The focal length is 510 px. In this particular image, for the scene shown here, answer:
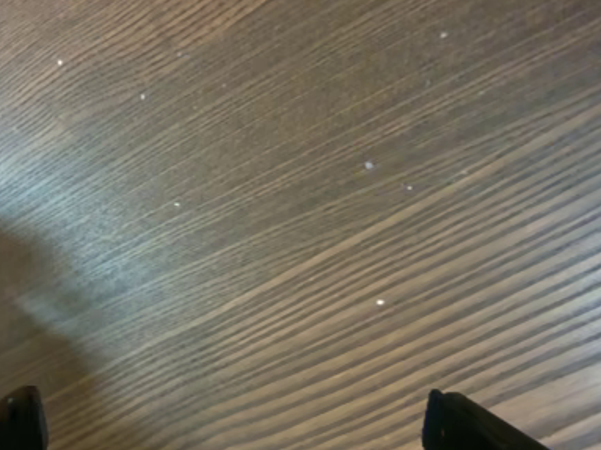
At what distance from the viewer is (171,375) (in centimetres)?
27.5

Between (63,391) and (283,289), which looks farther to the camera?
(63,391)

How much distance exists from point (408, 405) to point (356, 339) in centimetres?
4.2

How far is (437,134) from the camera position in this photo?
9.71 inches

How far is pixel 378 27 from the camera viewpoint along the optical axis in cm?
24.3

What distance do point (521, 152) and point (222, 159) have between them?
142 millimetres

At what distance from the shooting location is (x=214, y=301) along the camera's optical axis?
0.878ft

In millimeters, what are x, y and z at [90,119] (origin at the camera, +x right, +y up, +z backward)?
(-113, 56, -263)

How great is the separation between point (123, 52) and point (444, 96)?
0.16 m

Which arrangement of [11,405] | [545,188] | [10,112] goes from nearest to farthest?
1. [11,405]
2. [545,188]
3. [10,112]

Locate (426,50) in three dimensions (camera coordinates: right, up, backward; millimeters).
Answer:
(57, 81, -242)

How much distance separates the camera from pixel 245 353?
26.9 centimetres

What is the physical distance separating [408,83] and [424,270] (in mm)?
89

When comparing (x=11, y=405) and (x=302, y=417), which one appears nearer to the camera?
(x=11, y=405)

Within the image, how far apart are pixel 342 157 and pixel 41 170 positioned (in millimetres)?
165

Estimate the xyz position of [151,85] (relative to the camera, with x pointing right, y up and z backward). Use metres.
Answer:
(-0.077, 0.072, -0.257)

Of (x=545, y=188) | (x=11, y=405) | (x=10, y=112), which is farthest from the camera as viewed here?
(x=10, y=112)

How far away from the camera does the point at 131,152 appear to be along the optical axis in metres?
0.26

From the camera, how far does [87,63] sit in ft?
0.85

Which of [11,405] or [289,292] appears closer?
[11,405]

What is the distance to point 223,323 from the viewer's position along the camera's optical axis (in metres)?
0.27

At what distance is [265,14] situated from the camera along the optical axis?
0.25m
